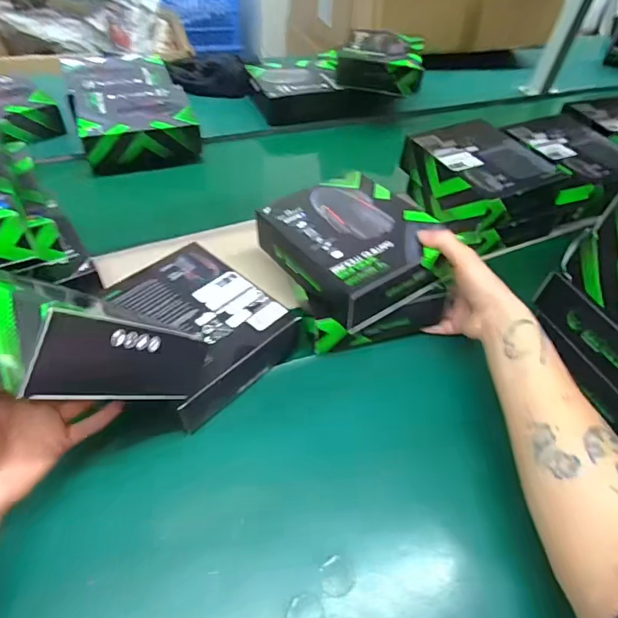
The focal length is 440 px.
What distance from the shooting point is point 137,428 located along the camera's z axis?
16.14 inches

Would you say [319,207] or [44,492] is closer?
[44,492]

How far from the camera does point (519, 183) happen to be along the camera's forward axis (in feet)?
1.94

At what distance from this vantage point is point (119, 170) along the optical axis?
72.6 centimetres

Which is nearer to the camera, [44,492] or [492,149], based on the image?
[44,492]

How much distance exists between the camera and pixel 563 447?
35.1 cm

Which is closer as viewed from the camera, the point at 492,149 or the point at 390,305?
the point at 390,305

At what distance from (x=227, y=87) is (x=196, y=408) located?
30.00 inches

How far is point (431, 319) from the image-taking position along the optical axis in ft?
1.70

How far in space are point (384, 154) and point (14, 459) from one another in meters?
0.85

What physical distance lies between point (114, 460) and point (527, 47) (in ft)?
3.93

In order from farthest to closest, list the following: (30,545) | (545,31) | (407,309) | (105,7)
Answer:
(105,7)
(545,31)
(407,309)
(30,545)

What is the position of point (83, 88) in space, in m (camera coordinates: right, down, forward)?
(-0.392, -0.383, 0.764)

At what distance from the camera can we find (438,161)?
2.044 ft

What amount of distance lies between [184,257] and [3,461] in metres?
0.28

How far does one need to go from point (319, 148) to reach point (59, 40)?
100.4 cm

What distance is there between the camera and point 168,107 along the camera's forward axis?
28.80 inches

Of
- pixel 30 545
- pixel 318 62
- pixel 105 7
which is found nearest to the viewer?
pixel 30 545

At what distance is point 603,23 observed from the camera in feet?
4.99

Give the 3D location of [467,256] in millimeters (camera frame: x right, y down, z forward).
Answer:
(159, -53, 442)

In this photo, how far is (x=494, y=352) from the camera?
43.0 cm

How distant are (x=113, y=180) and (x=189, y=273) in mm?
335

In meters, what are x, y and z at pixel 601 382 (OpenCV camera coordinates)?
(0.302, 0.076, 0.454)
